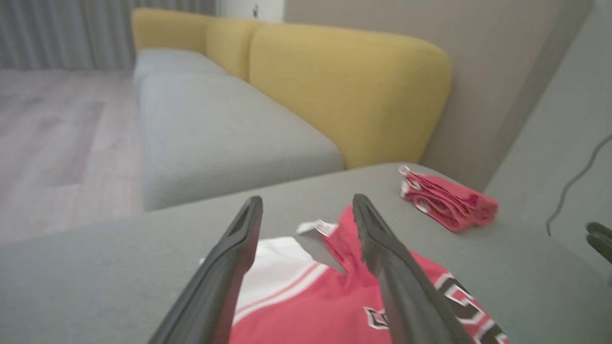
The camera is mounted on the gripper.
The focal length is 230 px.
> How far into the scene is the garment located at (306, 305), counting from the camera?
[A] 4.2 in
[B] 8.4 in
[B] 8.4 in
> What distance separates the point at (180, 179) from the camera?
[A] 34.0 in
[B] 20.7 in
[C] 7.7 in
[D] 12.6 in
[B] 20.7 in
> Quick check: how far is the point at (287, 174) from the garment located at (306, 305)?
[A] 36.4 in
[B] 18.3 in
[B] 18.3 in
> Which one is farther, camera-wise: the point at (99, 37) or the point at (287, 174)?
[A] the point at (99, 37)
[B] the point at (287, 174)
[A] the point at (99, 37)
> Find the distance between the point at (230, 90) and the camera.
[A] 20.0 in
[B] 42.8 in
[B] 42.8 in
